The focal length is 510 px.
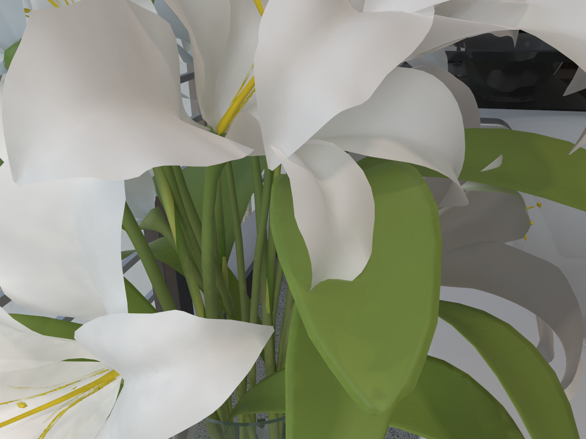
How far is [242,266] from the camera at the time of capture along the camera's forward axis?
1.28ft

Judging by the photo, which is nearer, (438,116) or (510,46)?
(438,116)

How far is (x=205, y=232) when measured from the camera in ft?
0.86

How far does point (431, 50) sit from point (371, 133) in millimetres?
105

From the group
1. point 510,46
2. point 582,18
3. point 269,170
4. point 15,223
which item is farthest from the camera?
point 510,46

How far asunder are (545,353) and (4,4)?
38 cm

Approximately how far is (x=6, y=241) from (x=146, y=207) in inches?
7.8

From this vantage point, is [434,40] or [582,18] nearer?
[582,18]

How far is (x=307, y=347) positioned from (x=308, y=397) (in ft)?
0.07

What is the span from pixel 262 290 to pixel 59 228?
20 centimetres

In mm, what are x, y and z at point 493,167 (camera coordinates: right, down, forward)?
(100, -23, 253)

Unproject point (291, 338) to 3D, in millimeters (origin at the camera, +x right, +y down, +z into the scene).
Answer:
(-1, 52, 213)

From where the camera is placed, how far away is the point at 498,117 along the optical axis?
83.0 inches

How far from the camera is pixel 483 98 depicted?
3354 millimetres

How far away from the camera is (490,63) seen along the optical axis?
326cm

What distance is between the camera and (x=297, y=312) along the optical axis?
0.22 m

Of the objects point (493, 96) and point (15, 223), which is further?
point (493, 96)

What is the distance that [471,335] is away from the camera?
0.26 meters

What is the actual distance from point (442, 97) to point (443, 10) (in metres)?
0.04

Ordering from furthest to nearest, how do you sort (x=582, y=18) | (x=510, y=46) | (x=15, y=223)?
(x=510, y=46) → (x=15, y=223) → (x=582, y=18)

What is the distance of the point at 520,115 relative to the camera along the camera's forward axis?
2127mm

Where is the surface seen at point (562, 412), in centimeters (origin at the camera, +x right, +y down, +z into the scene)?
(13, 10, 24)

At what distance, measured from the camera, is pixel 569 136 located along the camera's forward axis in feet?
6.72
